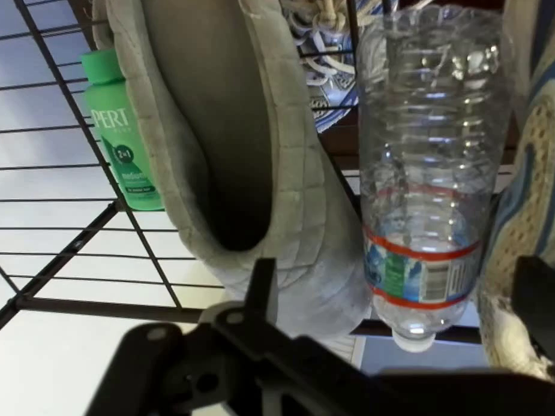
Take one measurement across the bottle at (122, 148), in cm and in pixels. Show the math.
Actual size ≈ 9.9 cm
Endpoints: (94, 52), (141, 209)
Apparent size = sqrt((141 - 94)^2 + (209 - 52)^2) = 164 px
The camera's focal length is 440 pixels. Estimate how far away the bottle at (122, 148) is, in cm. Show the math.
Depth = focal length * actual size / apparent size = 440 * 9.9 / 164 = 26.6 cm
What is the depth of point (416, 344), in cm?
26.7
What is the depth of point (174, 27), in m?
0.20
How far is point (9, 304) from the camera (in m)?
0.46
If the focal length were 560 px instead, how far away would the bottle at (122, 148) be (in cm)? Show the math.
Depth = focal length * actual size / apparent size = 560 * 9.9 / 164 = 33.8 cm
